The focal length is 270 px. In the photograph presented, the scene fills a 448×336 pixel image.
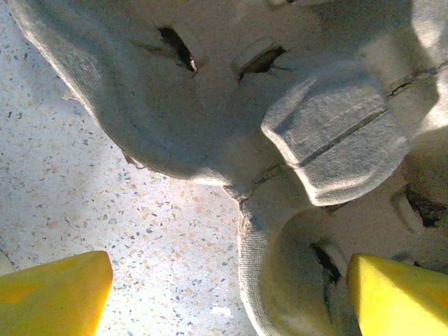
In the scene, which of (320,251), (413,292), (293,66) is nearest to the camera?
(413,292)

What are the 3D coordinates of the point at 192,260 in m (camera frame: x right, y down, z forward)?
(-0.020, 0.061, 0.178)

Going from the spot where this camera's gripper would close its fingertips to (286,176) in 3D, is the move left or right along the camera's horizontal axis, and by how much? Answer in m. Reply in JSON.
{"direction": "right", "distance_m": 0.018}

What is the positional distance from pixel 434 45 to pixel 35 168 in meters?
0.210

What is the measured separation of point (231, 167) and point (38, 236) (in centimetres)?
16.8

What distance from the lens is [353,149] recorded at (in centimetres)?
7.5

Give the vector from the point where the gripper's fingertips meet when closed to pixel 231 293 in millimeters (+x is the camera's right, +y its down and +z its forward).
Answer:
(4, 49, 86)

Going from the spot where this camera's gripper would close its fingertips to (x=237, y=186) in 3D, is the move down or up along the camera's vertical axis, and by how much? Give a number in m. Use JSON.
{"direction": "up", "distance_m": 0.029}

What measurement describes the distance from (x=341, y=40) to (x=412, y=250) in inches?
3.80

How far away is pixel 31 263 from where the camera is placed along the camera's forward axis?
0.184 metres

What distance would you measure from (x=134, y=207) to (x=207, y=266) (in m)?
0.061

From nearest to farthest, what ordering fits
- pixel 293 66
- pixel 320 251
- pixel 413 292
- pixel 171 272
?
pixel 413 292, pixel 293 66, pixel 320 251, pixel 171 272

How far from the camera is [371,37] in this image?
80 mm

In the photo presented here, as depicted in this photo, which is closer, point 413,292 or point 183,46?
point 413,292

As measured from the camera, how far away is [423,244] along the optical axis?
0.392 feet

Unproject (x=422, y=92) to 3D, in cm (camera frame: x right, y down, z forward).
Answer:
(5.6, -2.1, 7.6)

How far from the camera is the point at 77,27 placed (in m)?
0.073

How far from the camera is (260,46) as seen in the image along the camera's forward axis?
0.354 ft

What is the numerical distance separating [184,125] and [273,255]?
0.051 meters

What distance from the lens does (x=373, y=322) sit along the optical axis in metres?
0.078

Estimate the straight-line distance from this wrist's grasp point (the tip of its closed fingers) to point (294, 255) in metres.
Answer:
0.029

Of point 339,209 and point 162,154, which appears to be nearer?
point 162,154

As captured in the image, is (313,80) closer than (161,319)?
Yes

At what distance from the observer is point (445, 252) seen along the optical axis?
4.65 inches

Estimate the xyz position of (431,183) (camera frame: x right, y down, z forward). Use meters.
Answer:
(0.082, 0.006, 0.106)

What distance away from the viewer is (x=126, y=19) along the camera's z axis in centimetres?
8.7

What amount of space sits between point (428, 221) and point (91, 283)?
13.4 cm
